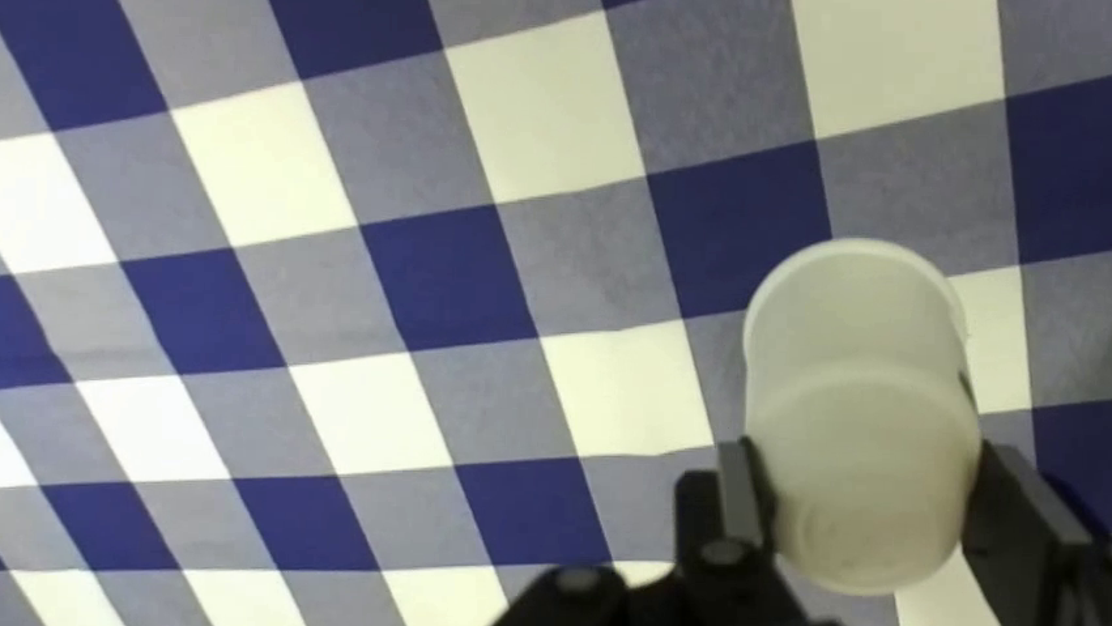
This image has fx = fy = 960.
Width-wise, the white cup at pixel (861,425) comes in at 3.7 cm.
From the viewpoint of this photo, the white cup at pixel (861,425) is 14.8 cm away.
